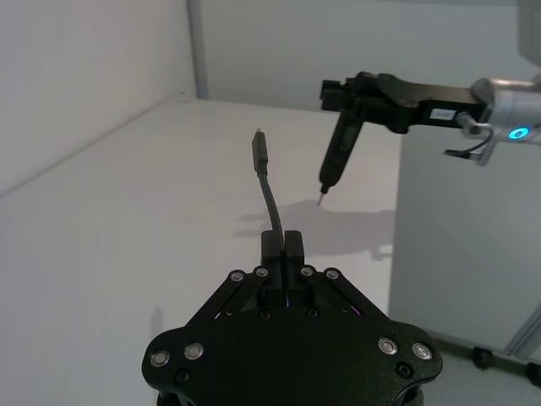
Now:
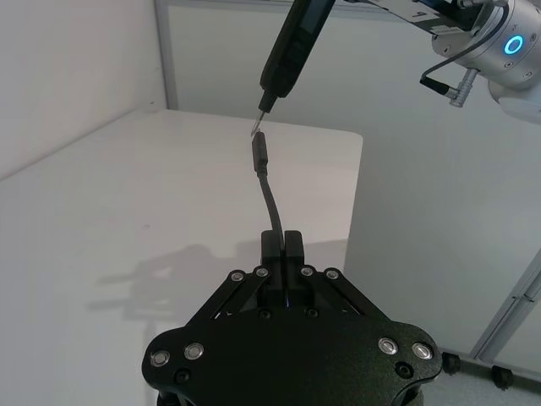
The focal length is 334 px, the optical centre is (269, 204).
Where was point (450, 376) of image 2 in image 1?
[483, 372]
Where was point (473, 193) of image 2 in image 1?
[515, 183]
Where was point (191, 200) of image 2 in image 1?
[229, 190]
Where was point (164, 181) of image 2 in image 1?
[201, 171]
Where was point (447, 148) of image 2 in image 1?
hidden
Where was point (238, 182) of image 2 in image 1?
[275, 172]
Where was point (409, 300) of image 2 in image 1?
[441, 293]
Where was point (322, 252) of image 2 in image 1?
[367, 244]
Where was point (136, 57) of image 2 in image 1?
[168, 47]
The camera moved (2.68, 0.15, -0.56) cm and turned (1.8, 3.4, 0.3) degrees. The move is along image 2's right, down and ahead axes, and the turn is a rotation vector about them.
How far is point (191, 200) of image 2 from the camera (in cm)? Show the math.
Match in image 1: (229, 190)
Lens distortion: small
Corrected for the turn = (229, 190) rotated by (-1.8, -3.4, -0.3) degrees = (209, 201)
Shift in x = 209 - 191 = 18 px
Pixels from centre = 209 - 269 = -60 px
Depth = (focal length · move right - pixels from centre · move ahead) / shift = (334 · 2.68 - (-60) · (-0.56)) / 18 = (895.12 - 33.6) / 18 = 861.52 / 18 = 47.9 cm
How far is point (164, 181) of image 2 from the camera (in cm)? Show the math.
Match in image 1: (201, 171)
Lens distortion: small
Corrected for the turn = (201, 171) rotated by (-1.8, -3.4, -0.3) degrees = (180, 182)
Shift in x = 180 - 164 = 16 px
Pixels from centre = 180 - 269 = -89 px
Depth = (focal length · move right - pixels from centre · move ahead) / shift = (334 · 2.68 - (-89) · (-0.56)) / 16 = (895.12 - 49.84) / 16 = 845.28 / 16 = 52.8 cm
